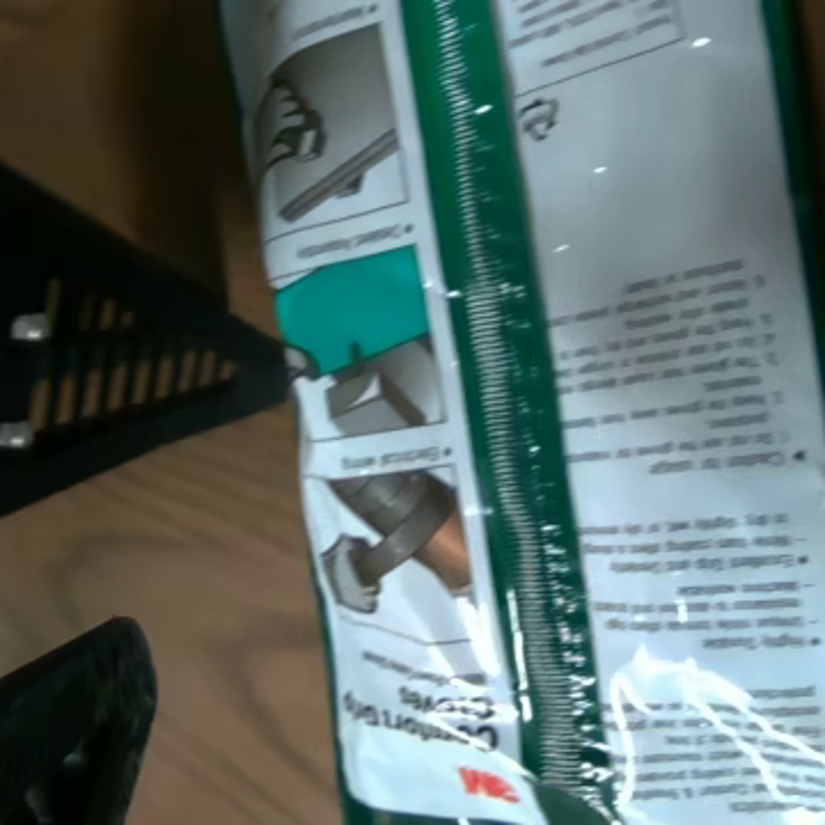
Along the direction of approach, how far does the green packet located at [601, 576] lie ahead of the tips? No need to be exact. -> ~50 millimeters.
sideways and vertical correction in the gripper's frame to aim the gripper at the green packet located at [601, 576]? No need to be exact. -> Right by 17 millimeters, then down by 21 millimeters.
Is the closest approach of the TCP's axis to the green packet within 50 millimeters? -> Yes.
